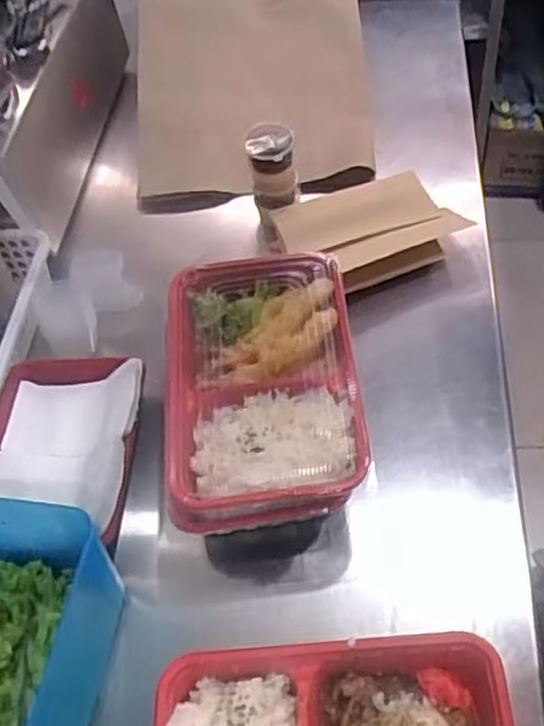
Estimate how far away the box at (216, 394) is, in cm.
55.0
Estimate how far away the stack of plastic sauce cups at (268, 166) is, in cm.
71.9
